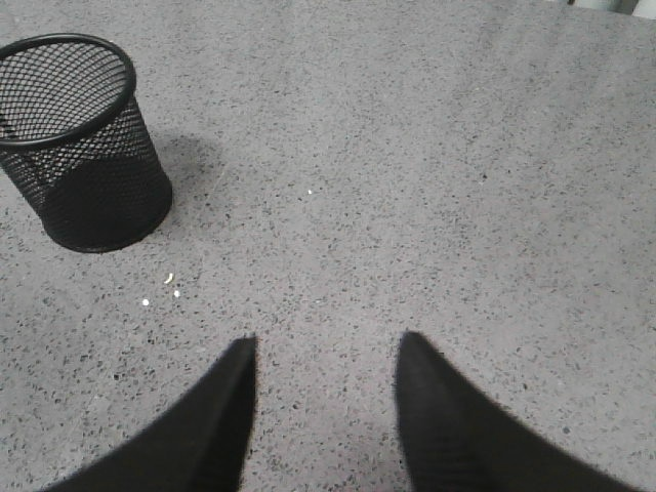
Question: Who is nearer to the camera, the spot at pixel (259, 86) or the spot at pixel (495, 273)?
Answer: It's the spot at pixel (495, 273).

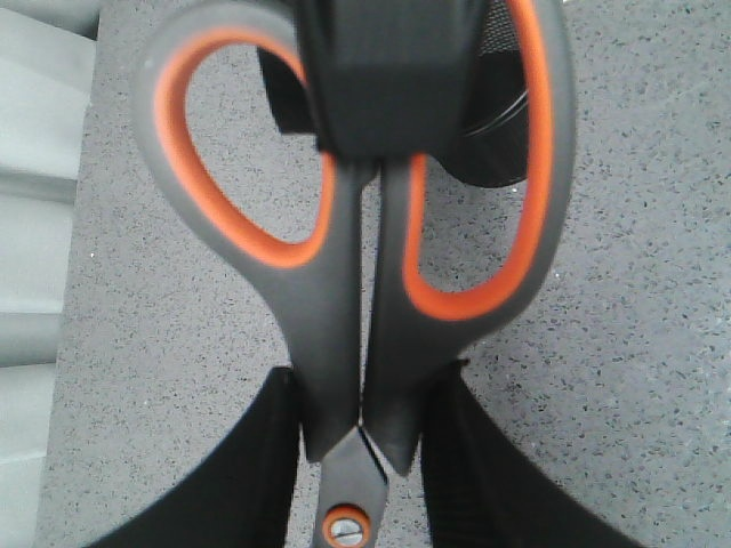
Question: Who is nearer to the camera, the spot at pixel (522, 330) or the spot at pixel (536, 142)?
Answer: It's the spot at pixel (536, 142).

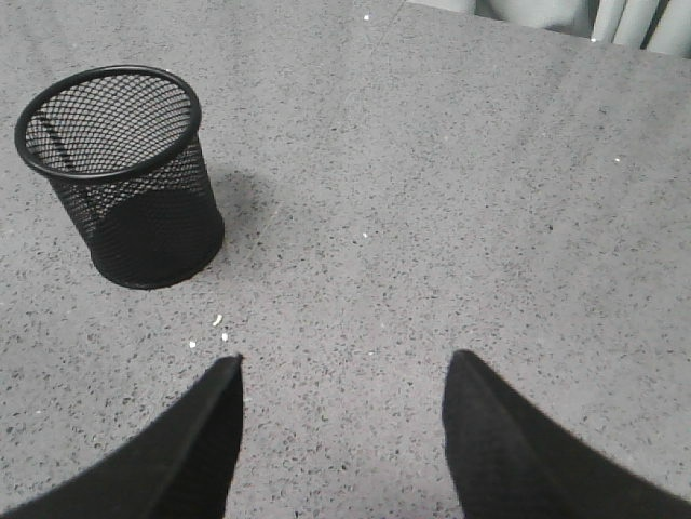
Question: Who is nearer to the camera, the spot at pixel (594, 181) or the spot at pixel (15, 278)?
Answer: It's the spot at pixel (15, 278).

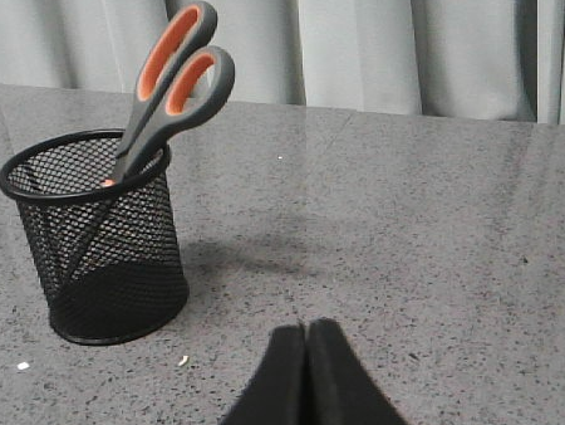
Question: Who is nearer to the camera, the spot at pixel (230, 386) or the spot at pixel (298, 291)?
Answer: It's the spot at pixel (230, 386).

